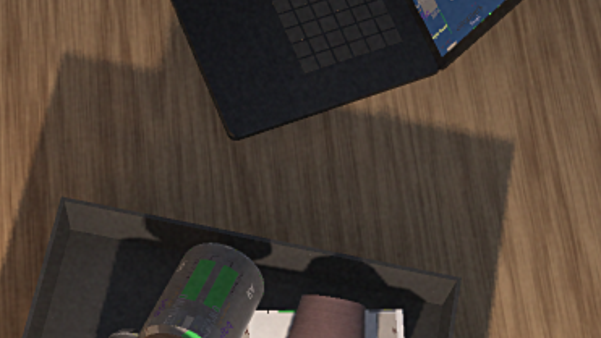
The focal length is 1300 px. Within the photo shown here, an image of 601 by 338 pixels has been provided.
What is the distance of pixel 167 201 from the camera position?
1.294m

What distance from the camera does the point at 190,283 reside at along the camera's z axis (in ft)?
3.681

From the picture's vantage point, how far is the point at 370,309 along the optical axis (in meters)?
1.221

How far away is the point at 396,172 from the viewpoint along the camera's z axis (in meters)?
1.328

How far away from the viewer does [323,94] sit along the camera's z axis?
4.409 feet

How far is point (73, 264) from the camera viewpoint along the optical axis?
4.119 ft

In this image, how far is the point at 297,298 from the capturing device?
4.134 ft

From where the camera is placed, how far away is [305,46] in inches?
53.72
